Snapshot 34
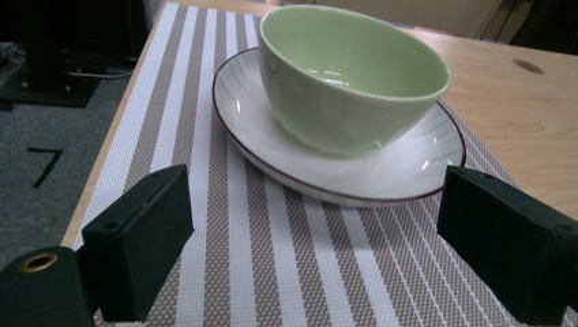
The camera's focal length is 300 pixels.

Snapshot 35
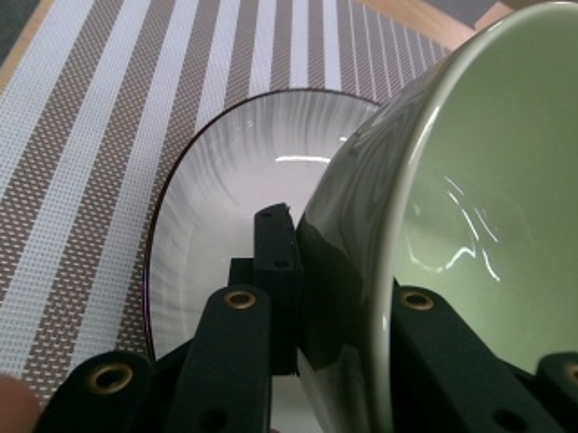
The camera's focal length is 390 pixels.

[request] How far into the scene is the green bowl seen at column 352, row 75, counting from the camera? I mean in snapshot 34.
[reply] Roughly 242 mm
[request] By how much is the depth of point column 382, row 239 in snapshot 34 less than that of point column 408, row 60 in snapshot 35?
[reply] 112 mm
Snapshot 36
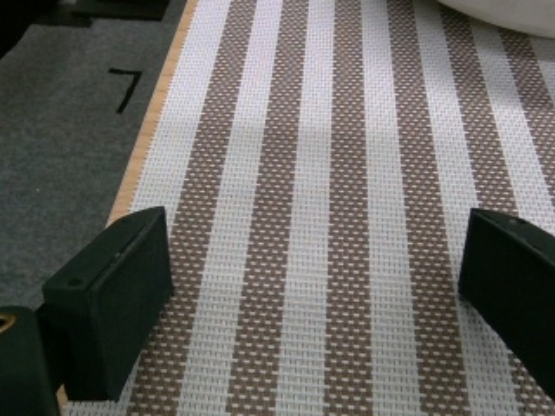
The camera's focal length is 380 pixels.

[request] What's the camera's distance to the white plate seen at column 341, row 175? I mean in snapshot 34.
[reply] Roughly 199 mm
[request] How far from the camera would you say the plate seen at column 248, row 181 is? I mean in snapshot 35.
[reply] Roughly 158 mm
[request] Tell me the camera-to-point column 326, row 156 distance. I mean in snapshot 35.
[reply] Roughly 183 mm
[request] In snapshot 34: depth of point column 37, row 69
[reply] Roughly 1099 mm
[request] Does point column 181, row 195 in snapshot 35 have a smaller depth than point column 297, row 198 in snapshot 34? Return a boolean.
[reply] True
